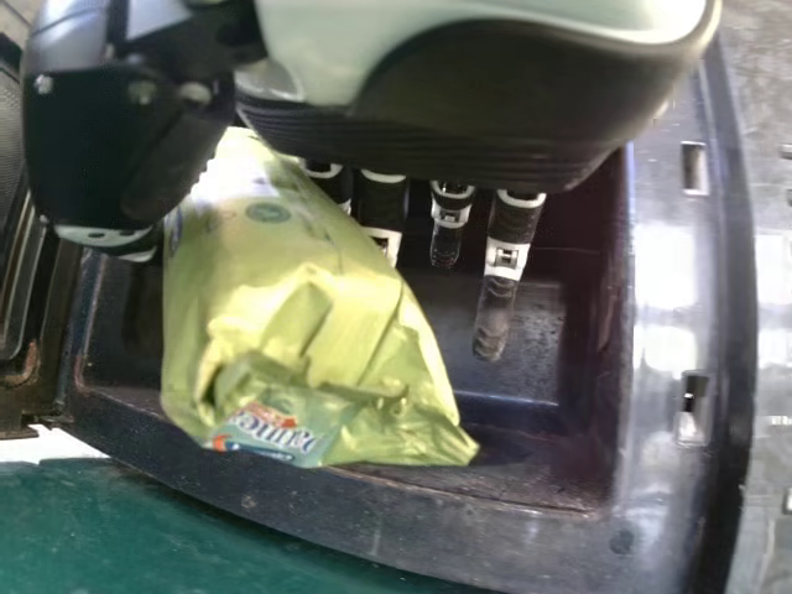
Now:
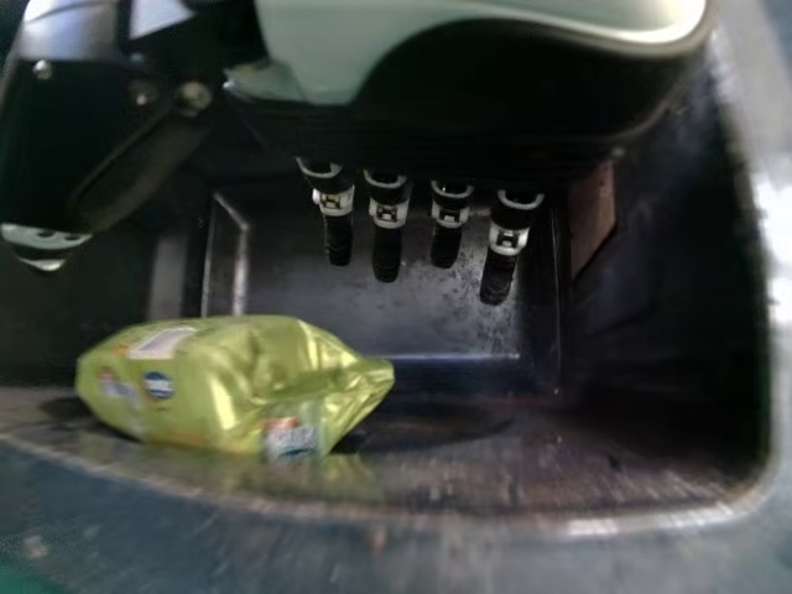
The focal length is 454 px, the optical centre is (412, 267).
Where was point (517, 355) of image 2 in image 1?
[554, 403]
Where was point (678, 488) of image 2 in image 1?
[575, 505]
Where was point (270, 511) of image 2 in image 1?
[394, 486]
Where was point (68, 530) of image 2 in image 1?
[272, 493]
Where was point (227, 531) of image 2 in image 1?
[372, 495]
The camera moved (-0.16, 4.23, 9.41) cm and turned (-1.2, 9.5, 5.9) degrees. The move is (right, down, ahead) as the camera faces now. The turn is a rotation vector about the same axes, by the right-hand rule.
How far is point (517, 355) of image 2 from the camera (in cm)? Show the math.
In image 1: (554, 403)
Lens distortion: too large to triangulate
Depth ≈ 32.5 cm
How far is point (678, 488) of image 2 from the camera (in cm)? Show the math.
In image 1: (575, 505)
Lens distortion: too large to triangulate
Depth ≈ 6.2 cm
